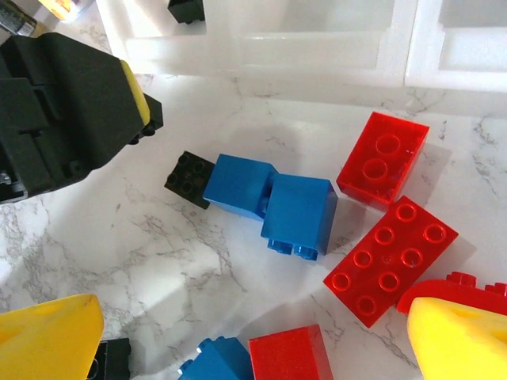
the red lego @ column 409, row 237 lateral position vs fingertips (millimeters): right 77
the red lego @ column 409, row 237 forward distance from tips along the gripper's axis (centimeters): 6
